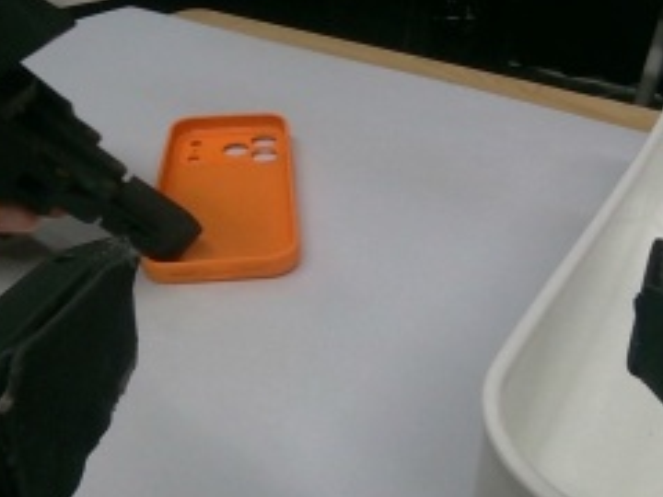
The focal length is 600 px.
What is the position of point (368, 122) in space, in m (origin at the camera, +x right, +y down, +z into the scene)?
(0.026, -0.088, 0.417)

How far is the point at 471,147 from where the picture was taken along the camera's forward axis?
1.267 ft

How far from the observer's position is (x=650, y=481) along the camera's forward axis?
0.194 meters

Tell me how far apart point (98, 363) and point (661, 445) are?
0.646ft

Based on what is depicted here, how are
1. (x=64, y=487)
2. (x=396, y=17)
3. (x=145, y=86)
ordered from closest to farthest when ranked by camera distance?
(x=64, y=487) → (x=145, y=86) → (x=396, y=17)

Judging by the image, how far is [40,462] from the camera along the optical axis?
2.63 inches

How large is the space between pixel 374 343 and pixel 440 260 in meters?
0.065

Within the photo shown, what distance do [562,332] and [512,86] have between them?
0.407 metres

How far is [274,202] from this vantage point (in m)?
0.329

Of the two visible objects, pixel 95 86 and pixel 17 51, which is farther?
pixel 95 86

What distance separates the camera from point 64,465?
0.238 feet

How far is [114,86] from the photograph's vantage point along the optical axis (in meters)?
0.468

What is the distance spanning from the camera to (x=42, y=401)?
0.067 meters

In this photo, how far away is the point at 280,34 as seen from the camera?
2.071 feet

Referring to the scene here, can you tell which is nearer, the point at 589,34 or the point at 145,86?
the point at 145,86

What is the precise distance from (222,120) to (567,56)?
1.881 m

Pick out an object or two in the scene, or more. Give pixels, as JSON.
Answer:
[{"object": "white tray", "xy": [620, 321]}]

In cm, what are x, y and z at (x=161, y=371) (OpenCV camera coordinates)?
(-6.6, 4.8, 23.4)
